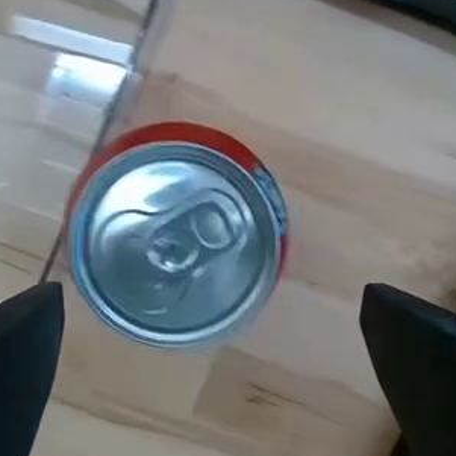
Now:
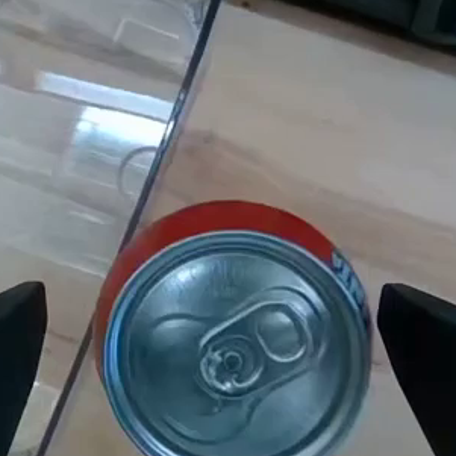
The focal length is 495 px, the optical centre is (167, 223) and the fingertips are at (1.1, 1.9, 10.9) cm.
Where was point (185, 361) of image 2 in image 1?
[136, 247]
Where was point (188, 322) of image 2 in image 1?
[139, 216]
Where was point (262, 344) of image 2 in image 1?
[197, 234]
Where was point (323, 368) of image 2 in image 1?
[243, 254]
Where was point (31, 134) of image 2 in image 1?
[5, 74]
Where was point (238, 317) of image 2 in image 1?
[179, 212]
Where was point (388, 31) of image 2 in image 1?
out of view
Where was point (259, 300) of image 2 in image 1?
[196, 199]
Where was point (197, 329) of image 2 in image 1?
[146, 221]
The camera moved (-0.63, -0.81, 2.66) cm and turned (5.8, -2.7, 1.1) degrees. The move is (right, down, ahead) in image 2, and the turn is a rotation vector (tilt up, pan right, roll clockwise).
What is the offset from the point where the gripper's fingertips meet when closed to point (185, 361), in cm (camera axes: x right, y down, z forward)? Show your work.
In image 1: (136, 247)
Lens distortion: small
Corrected for the turn = (136, 247) rotated by (-5.8, 2.7, -1.1) degrees = (160, 298)
Shift in y = 298 - 361 = -63 px
Pixels from centre = 298 - 223 = 75 px
Depth = (focal length * move down - pixels from centre * move ahead) / shift = (495 * (-0.81) - 75 * 2.66) / (-63) = (-400.95 - 199.5) / (-63) = -600.45 / (-63) = 9.5 cm
Right of the camera = (x - centre x) * depth / focal length = (185 - 167) * 9.5 / 495 = 0.3 cm
Down from the camera = (y - centre y) * depth / focal length = (361 - 223) * 9.5 / 495 = 2.6 cm
Offset = (right, down, depth) - fingertips = (0.3, 2.6, 9.5) - (1.1, 1.9, 10.9) = (-0.8, 0.7, -1.4) cm
Is that point where the fingertips would close? yes
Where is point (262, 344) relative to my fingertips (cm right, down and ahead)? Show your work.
In image 1: (197, 234)
Lens distortion: small
Corrected for the turn = (197, 234) rotated by (-5.8, 2.7, -1.1) degrees = (222, 284)
Shift in y = 284 - 344 = -60 px
Pixels from centre = 284 - 223 = 61 px
Depth = (focal length * move down - pixels from centre * move ahead) / shift = (495 * (-0.81) - 61 * 2.66) / (-60) = (-400.95 - 162.26) / (-60) = -563.21 / (-60) = 9.4 cm
Right of the camera = (x - centre x) * depth / focal length = (262 - 167) * 9.4 / 495 = 1.8 cm
Down from the camera = (y - centre y) * depth / focal length = (344 - 223) * 9.4 / 495 = 2.3 cm
Offset = (right, down, depth) - fingertips = (1.8, 2.3, 9.4) - (1.1, 1.9, 10.9) = (0.7, 0.4, -1.5) cm
Is that point where the fingertips would close? yes
